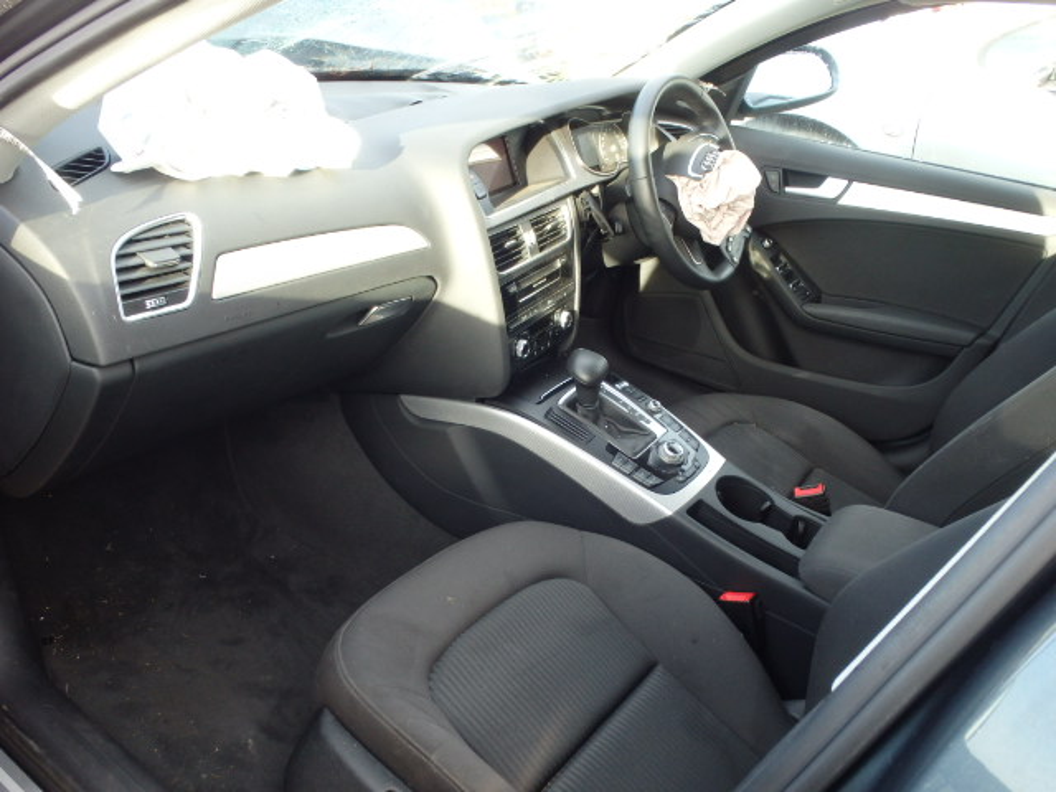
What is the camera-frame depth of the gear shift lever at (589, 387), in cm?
124.5
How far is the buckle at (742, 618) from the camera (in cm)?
104.6
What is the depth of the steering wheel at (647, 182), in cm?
144.3
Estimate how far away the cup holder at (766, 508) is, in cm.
116.6
